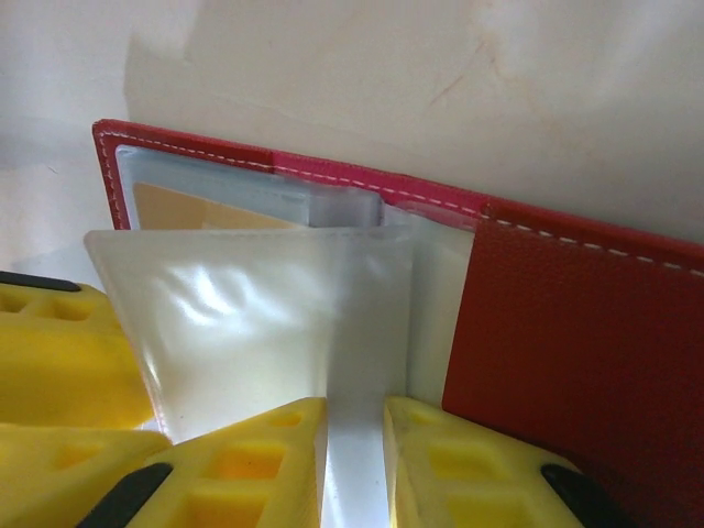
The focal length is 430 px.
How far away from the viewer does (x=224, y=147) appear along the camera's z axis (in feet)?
0.302

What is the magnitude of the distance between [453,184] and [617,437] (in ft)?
0.151

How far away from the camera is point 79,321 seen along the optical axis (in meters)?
0.100

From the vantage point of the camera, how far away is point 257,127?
0.284 feet

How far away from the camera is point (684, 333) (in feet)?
0.184

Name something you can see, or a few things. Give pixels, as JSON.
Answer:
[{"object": "clear sleeve", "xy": [275, 308]}]

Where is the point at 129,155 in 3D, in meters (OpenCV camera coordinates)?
(-0.057, -0.028, 0.111)

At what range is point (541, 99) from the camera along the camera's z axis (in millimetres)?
57

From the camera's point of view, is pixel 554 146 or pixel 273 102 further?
pixel 273 102

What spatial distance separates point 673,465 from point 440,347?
0.124 feet

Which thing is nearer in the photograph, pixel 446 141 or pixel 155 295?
pixel 446 141

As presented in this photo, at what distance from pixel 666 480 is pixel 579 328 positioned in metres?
0.026

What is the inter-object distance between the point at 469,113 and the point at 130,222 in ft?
0.327

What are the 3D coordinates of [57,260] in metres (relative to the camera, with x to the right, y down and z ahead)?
(-0.116, -0.002, 0.170)

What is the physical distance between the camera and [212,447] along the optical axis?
0.069 meters

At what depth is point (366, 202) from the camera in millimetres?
76

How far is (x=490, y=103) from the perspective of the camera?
0.061 meters

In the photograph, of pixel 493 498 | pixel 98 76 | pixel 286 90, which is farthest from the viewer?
pixel 98 76
